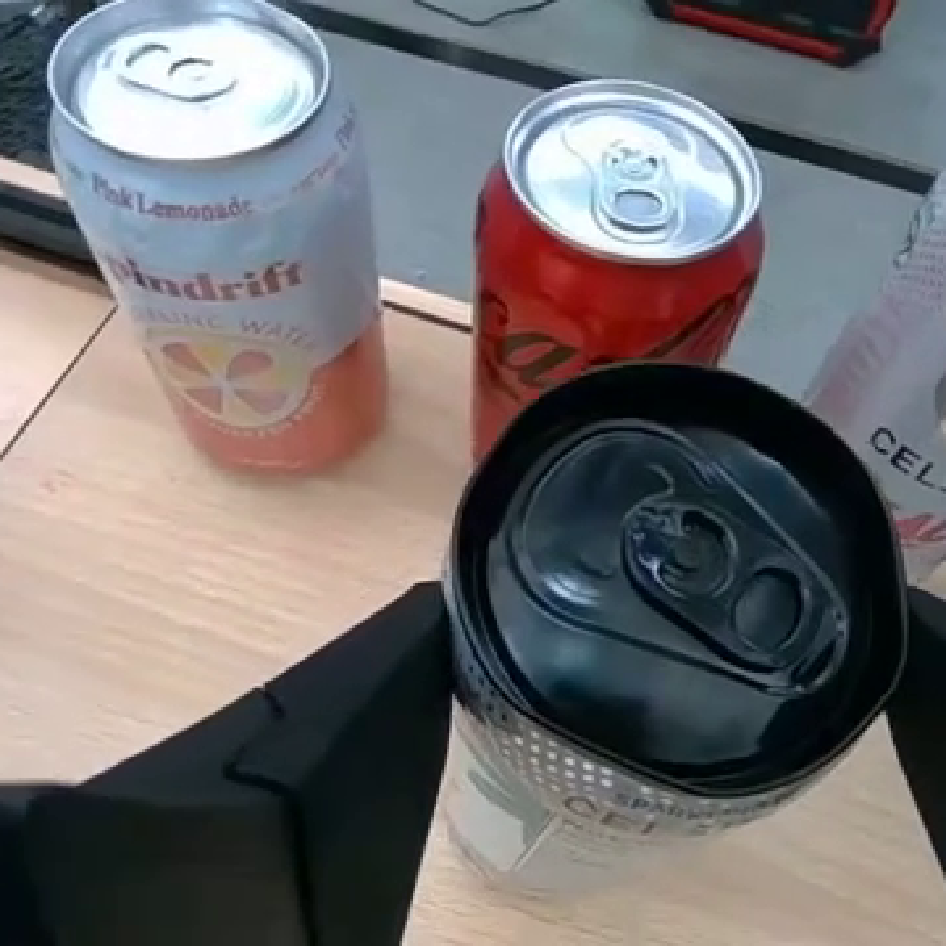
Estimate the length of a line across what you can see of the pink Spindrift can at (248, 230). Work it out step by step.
Real size ≈ 6.2 cm
Edge pixels: (92, 257), (372, 210)
Size in pixels = sqrt((372 - 92)^2 + (257 - 210)^2) = 284 px
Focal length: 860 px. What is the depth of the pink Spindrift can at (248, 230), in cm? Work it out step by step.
Depth = focal length * real size / size in pixels = 860 * 6.2 / 284 = 18.8 cm
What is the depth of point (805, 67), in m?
1.838
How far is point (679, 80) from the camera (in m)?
1.766
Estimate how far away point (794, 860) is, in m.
0.234
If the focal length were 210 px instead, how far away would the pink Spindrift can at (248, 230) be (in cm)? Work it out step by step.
Depth = focal length * real size / size in pixels = 210 * 6.2 / 284 = 4.6 cm
